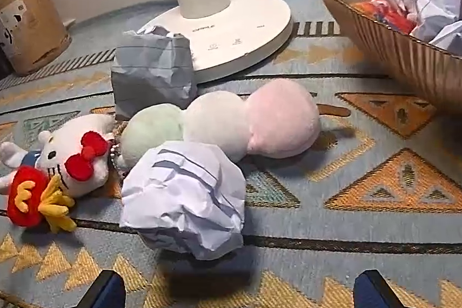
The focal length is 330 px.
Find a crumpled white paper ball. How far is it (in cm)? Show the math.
Position in the image: (185, 202)
Edge pixels: (121, 195), (244, 204)
Size in pixels = √((244 − 121)² + (204 − 195)²) = 123 px
Physical size ≈ 5.0 cm
Distance from the camera = focal length × physical size / size in pixels = 330 × 5.0 / 123 = 13.4 cm
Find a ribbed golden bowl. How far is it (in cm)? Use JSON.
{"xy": [449, 72], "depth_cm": 11.0}
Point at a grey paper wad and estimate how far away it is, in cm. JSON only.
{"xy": [152, 72], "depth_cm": 19.8}
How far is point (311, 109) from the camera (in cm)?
16.4
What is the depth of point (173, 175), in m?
0.130
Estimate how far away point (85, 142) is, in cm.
17.8
